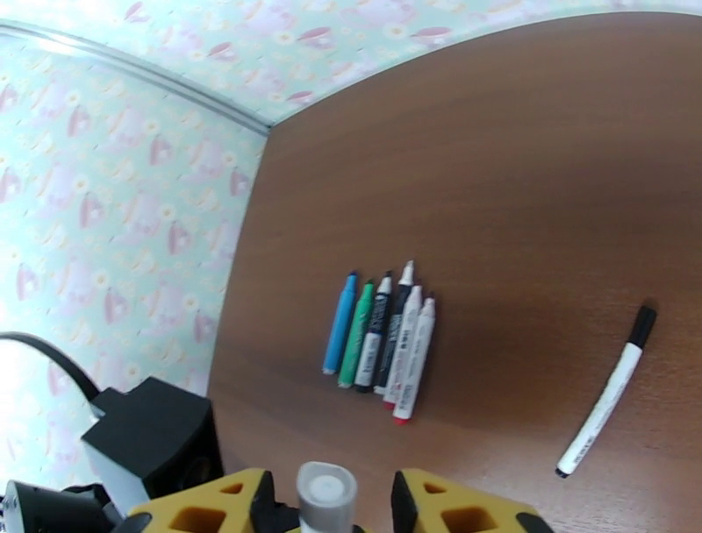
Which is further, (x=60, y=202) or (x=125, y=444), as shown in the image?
(x=60, y=202)

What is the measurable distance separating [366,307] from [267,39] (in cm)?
48.2

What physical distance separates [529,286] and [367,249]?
206 millimetres

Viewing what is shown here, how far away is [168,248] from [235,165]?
236 mm

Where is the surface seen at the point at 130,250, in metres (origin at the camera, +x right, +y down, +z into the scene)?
(-0.400, -0.084, 0.614)

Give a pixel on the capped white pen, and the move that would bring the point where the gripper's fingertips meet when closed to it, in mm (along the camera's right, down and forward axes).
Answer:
[605,402], offset (190, 30, 116)

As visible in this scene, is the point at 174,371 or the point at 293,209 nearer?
the point at 293,209

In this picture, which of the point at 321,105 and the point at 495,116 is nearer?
the point at 495,116

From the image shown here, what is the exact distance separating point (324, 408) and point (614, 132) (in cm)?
44.0

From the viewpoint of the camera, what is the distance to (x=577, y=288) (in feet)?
0.83

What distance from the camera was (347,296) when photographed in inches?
16.79

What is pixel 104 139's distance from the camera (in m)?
0.55

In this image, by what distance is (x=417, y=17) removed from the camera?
1.331ft

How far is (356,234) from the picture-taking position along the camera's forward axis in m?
0.46

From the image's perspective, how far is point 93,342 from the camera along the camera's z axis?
56.8 centimetres

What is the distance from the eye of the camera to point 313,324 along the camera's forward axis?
479mm

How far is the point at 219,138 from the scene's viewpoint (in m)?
0.72

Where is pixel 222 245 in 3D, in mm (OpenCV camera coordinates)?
(-250, -102, 747)
